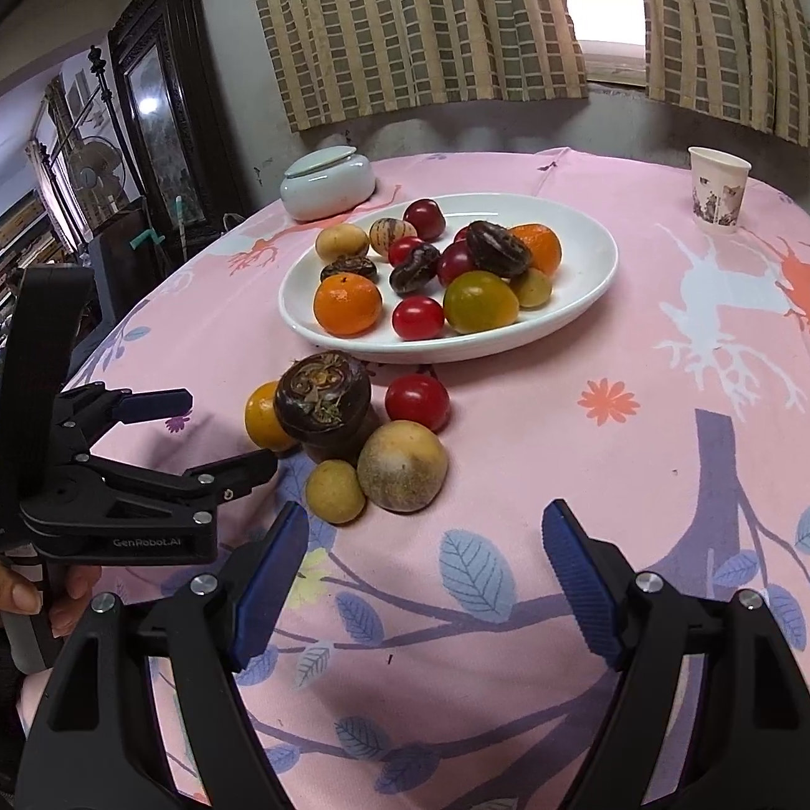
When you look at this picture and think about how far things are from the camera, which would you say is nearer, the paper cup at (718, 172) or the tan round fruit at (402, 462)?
The tan round fruit.
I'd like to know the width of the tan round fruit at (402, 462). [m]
0.038 m.
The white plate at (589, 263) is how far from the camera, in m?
0.253 m.
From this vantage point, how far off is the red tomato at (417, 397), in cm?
18.4 cm.
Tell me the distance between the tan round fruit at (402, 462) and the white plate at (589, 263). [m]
0.208 m.
